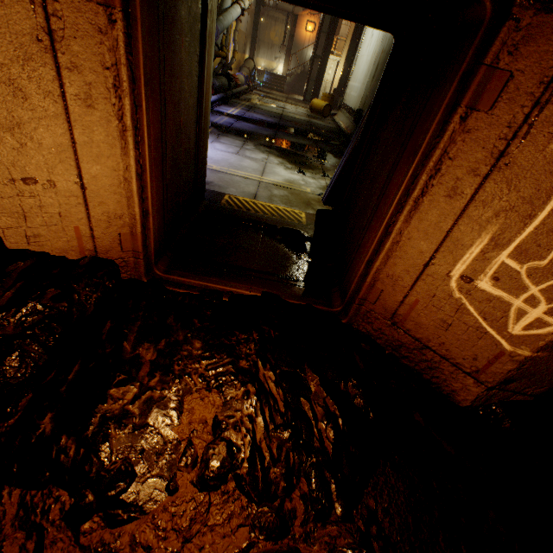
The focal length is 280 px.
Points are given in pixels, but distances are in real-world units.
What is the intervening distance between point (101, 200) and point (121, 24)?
1.05m

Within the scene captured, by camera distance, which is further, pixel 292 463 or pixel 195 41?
pixel 195 41

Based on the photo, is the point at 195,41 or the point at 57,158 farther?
the point at 195,41

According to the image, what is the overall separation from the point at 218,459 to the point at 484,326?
6.53 feet

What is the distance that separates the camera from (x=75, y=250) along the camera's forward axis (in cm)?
212

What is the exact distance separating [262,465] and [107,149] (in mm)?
2188

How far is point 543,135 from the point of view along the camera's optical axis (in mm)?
1493

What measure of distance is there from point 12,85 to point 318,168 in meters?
6.78

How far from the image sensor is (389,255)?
7.42 ft

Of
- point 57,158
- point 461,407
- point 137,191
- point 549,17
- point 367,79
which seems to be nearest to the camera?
point 549,17

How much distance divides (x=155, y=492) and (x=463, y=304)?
7.41 ft

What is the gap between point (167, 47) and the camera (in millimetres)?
2066

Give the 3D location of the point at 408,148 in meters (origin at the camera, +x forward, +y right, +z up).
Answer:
(2.08, 0.99, 0.96)

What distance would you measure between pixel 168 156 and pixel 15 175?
1.14 metres

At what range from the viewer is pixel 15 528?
118 centimetres

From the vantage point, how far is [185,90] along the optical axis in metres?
2.59

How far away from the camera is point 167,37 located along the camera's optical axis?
203 cm

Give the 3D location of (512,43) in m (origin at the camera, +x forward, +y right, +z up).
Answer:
(1.45, 1.24, 1.22)

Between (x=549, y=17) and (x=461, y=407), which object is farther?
(x=461, y=407)

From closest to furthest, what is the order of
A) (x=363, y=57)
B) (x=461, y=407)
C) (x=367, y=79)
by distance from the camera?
(x=461, y=407) → (x=367, y=79) → (x=363, y=57)

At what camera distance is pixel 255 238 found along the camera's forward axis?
12.1 ft

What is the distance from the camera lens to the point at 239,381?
1.88 meters

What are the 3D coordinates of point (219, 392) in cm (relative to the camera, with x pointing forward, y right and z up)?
(182, -38, -77)
